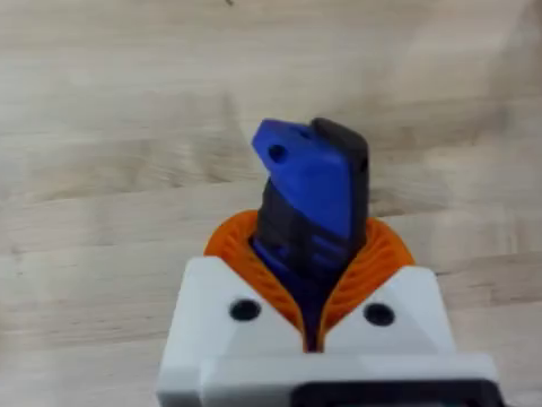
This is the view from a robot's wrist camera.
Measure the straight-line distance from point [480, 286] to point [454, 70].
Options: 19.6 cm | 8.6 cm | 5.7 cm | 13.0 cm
19.6 cm
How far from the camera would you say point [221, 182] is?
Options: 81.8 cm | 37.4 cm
37.4 cm
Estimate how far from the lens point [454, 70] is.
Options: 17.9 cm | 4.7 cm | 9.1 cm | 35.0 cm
35.0 cm
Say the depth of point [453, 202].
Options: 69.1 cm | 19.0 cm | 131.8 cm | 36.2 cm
36.2 cm
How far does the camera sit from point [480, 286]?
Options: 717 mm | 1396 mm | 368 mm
368 mm
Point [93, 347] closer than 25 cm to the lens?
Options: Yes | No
No
